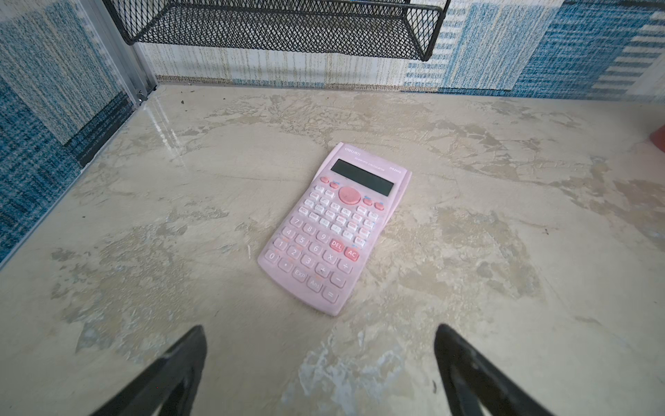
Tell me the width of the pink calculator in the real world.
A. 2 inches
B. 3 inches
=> B
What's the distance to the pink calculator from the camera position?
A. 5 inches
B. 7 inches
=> B
